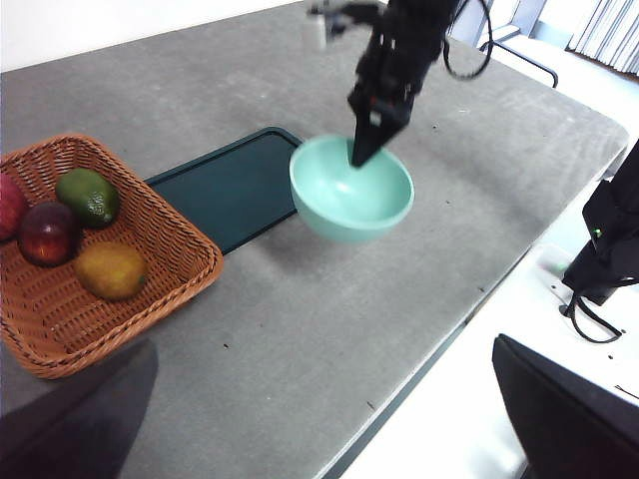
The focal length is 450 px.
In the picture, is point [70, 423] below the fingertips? yes
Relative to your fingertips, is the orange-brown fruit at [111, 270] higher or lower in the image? higher
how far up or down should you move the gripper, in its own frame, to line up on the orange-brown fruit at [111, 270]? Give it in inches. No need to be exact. down by 4 in
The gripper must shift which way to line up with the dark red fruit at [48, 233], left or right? left
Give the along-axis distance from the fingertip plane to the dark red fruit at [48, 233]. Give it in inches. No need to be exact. 13 in
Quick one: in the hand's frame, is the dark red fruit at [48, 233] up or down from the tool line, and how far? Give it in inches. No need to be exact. down by 3 in
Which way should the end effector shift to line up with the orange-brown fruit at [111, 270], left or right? left
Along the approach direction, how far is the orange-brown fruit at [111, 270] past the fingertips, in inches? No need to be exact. 12 in
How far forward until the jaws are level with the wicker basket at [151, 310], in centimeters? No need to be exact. 26 cm
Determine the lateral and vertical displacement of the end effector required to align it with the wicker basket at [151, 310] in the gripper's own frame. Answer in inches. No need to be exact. left by 6 in, then down by 5 in
